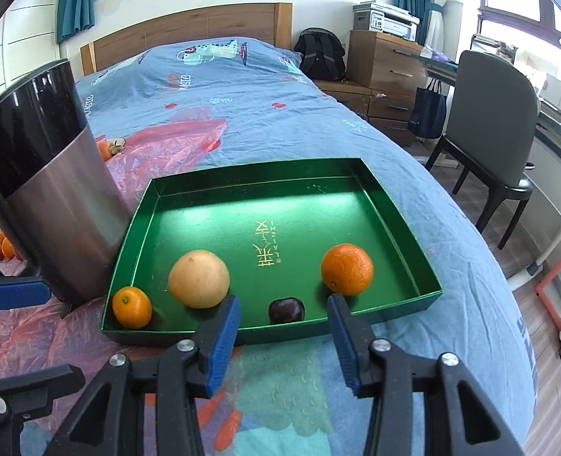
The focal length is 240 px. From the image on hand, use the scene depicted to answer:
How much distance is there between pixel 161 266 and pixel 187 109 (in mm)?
561

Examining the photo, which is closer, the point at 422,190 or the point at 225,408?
the point at 225,408

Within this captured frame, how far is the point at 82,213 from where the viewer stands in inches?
6.17

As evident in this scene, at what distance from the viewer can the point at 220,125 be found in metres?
0.462

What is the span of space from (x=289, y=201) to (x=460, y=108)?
917 millimetres

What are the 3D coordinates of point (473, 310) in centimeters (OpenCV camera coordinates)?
(19.2, 8.0, 16.9)

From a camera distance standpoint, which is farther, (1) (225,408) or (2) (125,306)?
(2) (125,306)

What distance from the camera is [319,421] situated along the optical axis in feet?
0.416

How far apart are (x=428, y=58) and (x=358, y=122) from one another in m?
0.933

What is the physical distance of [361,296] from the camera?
201 mm

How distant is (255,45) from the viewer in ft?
3.393

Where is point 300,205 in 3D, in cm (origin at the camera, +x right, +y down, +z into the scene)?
(2.4, -2.7, 28.9)

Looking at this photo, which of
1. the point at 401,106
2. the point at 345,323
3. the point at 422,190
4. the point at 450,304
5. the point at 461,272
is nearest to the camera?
the point at 345,323

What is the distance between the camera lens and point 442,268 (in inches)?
8.21

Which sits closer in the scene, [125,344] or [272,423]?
[272,423]

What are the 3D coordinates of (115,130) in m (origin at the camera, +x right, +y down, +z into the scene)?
(-0.484, -0.291, 0.536)

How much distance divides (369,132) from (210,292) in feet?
1.583

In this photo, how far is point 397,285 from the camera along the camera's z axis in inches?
8.13

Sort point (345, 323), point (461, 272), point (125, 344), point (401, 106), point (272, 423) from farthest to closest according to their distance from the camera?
point (401, 106), point (461, 272), point (125, 344), point (272, 423), point (345, 323)

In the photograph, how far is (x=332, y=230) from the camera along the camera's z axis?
0.259 meters

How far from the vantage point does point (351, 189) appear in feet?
1.019

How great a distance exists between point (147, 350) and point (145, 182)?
240mm

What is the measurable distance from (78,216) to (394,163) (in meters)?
0.442
